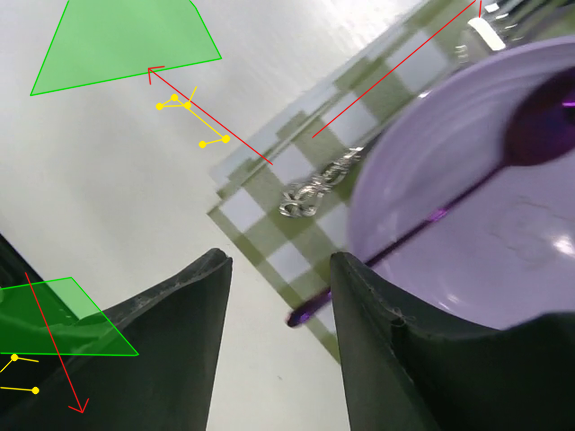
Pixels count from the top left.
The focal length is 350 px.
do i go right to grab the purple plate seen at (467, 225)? Yes.
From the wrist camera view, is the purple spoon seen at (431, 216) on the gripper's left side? No.
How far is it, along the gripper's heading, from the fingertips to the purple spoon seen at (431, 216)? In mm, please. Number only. 52
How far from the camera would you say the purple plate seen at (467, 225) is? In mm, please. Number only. 208
